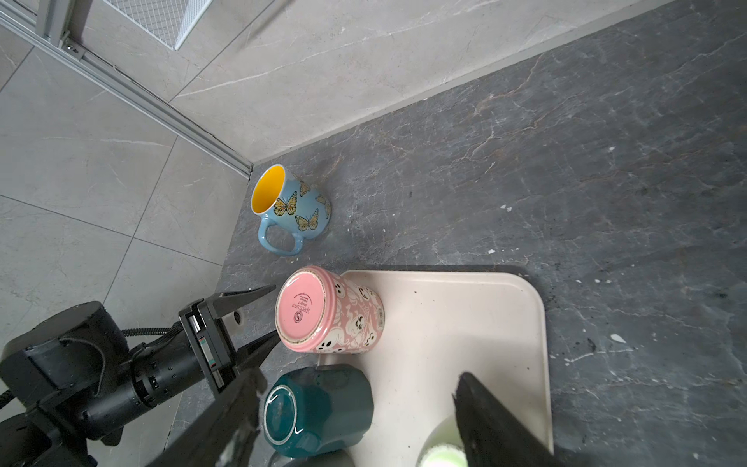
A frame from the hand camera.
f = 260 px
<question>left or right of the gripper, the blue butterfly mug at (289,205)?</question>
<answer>left</answer>
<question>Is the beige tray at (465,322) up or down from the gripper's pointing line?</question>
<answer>down</answer>
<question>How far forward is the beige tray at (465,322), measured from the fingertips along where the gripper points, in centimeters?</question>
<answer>15.7</answer>
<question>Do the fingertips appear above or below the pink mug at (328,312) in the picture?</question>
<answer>below</answer>
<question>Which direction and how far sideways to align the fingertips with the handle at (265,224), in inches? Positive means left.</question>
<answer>5.6</answer>
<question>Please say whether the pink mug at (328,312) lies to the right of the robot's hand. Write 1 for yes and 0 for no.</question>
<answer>0</answer>
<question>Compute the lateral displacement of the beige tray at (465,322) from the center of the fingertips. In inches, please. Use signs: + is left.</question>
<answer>-4.9</answer>
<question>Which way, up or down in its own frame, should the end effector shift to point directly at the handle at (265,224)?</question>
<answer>down</answer>
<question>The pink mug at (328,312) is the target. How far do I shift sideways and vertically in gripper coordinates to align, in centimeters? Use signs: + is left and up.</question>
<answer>[2.6, -9.7]</answer>
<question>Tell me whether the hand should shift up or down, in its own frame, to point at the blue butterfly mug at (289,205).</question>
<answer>down</answer>
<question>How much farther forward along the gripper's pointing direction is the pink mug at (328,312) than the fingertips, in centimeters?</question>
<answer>14.1</answer>
